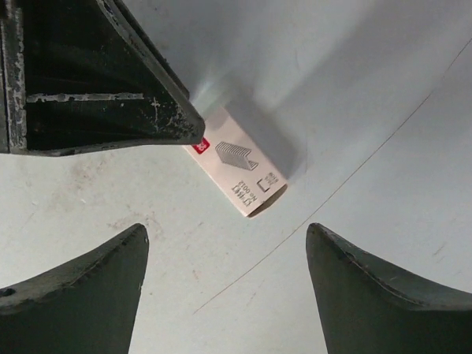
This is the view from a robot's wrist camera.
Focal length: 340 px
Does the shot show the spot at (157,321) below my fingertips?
Yes.
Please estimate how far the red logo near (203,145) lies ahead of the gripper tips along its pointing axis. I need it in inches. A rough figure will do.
Approximately 2 inches.
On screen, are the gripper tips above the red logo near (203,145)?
No.
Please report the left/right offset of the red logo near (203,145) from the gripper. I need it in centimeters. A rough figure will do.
Left by 1 centimeter.
